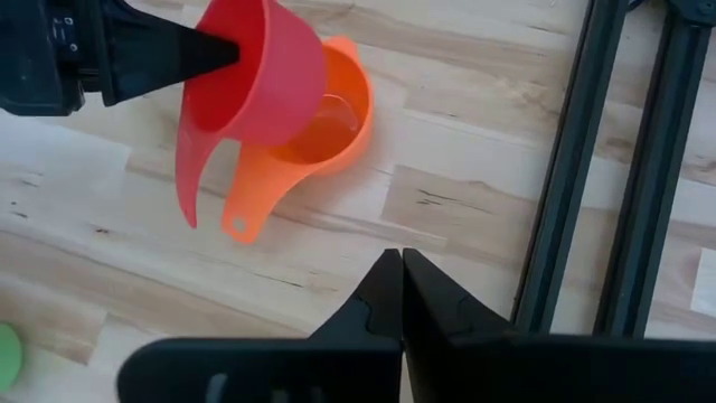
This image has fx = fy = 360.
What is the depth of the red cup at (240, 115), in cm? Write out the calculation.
Physical span: about 6.7 cm
Edge pixels: (182, 102), (301, 129)
Span in pixels = sqrt((301 - 182)^2 + (129 - 102)^2) = 122 px
Depth = focal length * physical span / span in pixels = 360 * 6.7 / 122 = 19.8 cm
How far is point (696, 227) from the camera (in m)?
0.250
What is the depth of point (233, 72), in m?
0.193
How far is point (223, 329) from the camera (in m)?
0.275
